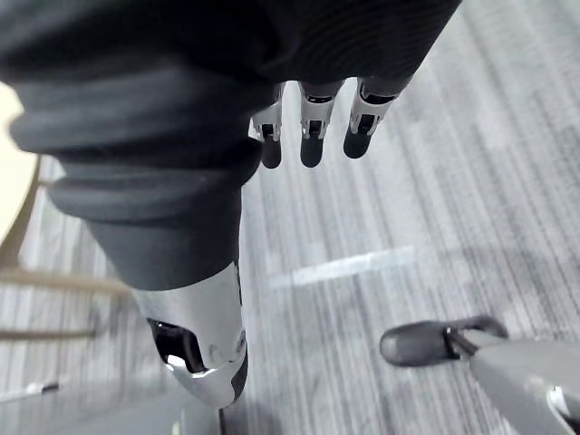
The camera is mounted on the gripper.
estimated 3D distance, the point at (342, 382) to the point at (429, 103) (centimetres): 61.5
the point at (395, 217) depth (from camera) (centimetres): 56.9
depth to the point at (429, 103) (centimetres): 60.4
